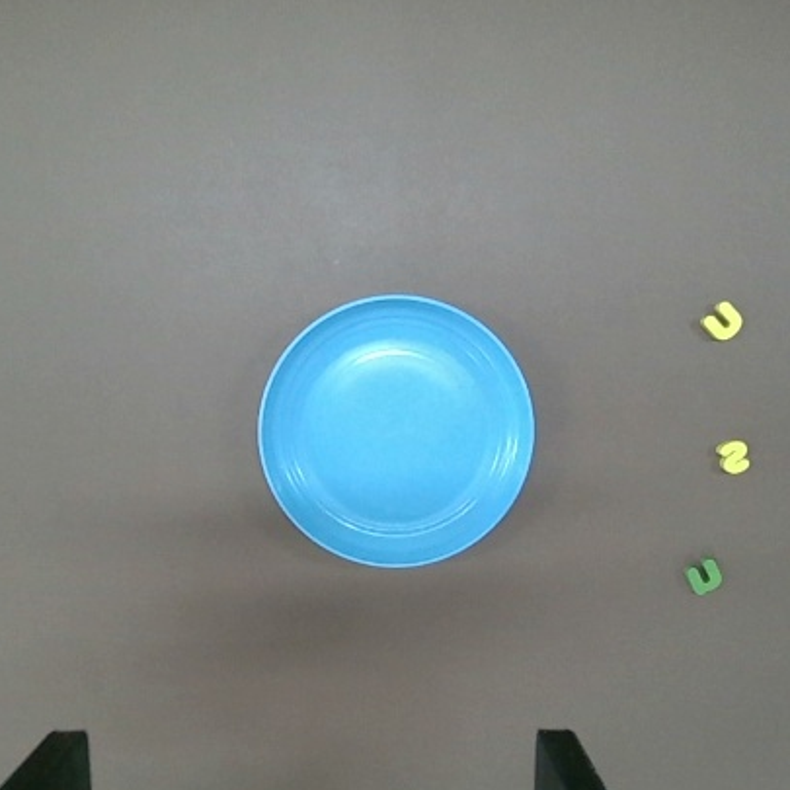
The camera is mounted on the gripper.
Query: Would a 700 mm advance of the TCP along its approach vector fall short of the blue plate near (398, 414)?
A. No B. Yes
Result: A
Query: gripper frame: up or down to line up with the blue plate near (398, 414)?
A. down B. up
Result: B
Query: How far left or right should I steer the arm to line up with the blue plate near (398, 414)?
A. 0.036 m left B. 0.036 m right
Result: B
